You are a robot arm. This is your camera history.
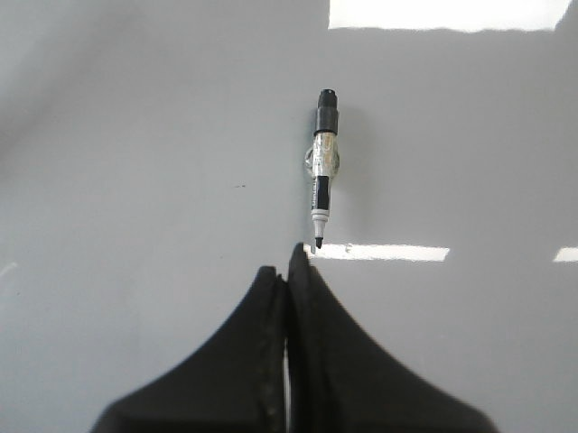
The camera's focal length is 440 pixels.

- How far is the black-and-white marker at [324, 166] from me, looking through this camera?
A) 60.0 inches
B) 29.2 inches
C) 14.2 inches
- C)
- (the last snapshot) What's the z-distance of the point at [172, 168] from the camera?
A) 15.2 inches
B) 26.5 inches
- A)
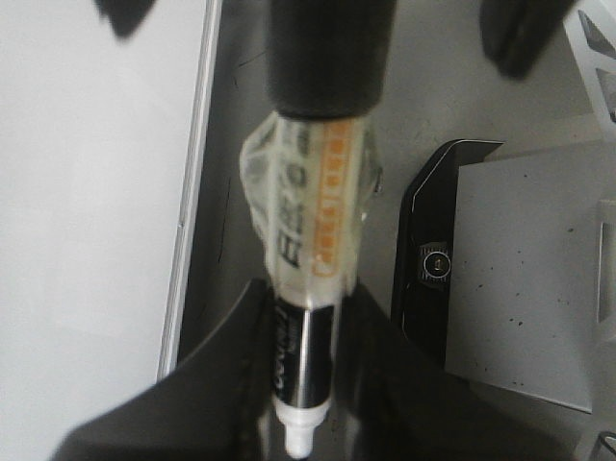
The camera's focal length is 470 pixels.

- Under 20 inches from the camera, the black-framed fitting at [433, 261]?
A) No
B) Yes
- A)
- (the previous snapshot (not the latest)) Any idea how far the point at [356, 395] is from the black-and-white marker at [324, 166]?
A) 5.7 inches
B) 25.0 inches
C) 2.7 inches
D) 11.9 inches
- D)
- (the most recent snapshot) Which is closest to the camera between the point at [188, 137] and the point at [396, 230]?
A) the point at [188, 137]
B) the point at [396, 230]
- A)
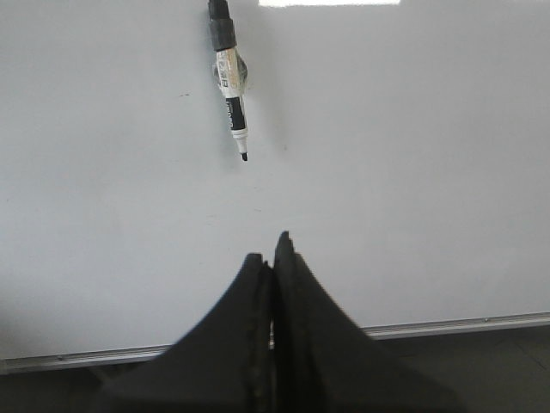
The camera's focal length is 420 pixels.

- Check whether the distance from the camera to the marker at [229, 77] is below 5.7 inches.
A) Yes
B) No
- B)
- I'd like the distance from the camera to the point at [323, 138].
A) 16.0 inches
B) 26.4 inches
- A)
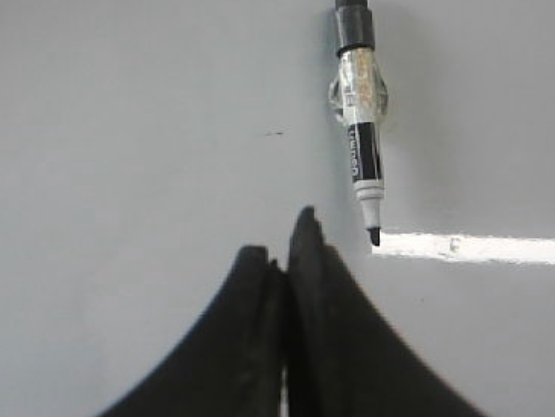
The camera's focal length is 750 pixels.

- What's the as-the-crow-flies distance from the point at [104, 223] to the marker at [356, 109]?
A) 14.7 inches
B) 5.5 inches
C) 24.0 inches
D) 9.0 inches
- B)
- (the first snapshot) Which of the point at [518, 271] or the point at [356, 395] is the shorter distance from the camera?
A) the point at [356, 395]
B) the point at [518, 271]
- A)
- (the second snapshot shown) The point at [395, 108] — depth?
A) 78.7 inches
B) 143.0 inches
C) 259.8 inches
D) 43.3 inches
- D)
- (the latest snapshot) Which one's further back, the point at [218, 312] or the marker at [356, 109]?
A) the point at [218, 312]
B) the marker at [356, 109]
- B)
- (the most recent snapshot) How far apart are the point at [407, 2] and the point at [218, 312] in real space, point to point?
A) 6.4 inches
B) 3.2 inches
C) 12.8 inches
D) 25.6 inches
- C)
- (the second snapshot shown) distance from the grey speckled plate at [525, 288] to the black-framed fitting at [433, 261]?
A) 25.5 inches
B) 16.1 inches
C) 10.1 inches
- C)
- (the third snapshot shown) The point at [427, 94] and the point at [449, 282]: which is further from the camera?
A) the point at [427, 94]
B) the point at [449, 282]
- B)
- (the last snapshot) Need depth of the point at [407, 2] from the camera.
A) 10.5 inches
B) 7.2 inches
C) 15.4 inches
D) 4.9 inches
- C)
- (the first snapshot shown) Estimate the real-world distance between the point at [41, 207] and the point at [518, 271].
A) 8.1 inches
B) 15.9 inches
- B)
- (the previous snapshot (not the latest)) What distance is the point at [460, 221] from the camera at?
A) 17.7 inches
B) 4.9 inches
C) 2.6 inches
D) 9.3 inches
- A)
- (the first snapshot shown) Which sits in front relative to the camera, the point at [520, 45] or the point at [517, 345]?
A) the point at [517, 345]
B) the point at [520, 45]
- A)
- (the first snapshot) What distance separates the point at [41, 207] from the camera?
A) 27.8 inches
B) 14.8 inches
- B)
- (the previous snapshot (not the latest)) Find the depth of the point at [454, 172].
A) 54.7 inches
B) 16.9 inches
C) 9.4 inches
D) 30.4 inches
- B)
